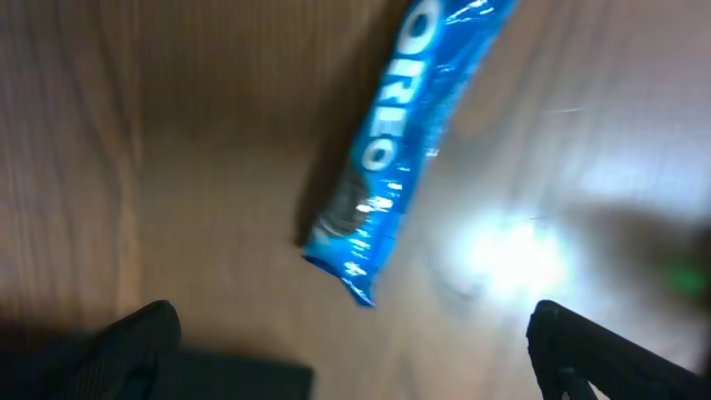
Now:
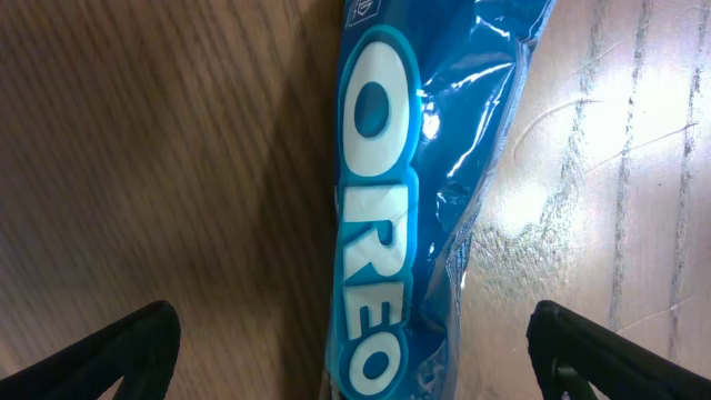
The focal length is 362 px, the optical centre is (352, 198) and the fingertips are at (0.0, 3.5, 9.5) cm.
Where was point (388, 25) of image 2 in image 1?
out of view
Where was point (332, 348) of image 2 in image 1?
[357, 141]
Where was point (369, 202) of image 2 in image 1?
[404, 66]
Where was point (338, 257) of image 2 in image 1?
[378, 90]
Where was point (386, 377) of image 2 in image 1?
[381, 162]
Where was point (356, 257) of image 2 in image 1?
[387, 92]
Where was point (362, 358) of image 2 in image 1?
[371, 150]
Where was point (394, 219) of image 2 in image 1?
[413, 76]
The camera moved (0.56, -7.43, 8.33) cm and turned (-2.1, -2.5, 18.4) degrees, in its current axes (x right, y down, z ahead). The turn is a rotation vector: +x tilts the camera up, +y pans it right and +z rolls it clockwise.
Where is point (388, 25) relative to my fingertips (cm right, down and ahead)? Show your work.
Match in image 1: out of view, so can't triangulate
Depth by eye ~ 7.7 cm
Right of the camera = (x - centre x) * depth / focal length = (388 - 352) * 7.7 / 362 = 0.8 cm
Down from the camera = (y - centre y) * depth / focal length = (25 - 198) * 7.7 / 362 = -3.7 cm
From the fingertips = (right, down, depth) - fingertips = (0.8, -3.7, 7.7) - (0.0, 3.5, 9.5) = (0.8, -7.2, -1.8) cm
Between the fingers? no
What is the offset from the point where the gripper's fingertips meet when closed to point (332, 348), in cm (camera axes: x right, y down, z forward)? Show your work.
Match in image 1: (357, 141)
Lens distortion: small
Corrected for the turn = (357, 141) rotated by (2.1, 2.5, -18.4) degrees = (352, 126)
Disparity in y = 126 - 348 = -222 px
Pixels from centre = 126 - 198 = -72 px
Depth = (focal length * move down - pixels from centre * move ahead) / disparity = (362 * (-7.43) - (-72) * 8.33) / (-222) = (-2689.66 - (-599.76)) / (-222) = -2089.9 / (-222) = 9.4 cm
Right of the camera = (x - centre x) * depth / focal length = (332 - 352) * 9.4 / 362 = -0.5 cm
Down from the camera = (y - centre y) * depth / focal length = (348 - 198) * 9.4 / 362 = 3.9 cm
From the fingertips = (right, down, depth) - fingertips = (-0.5, 3.9, 9.4) - (0.0, 3.5, 9.5) = (-0.5, 0.4, -0.1) cm
Between the fingers? yes
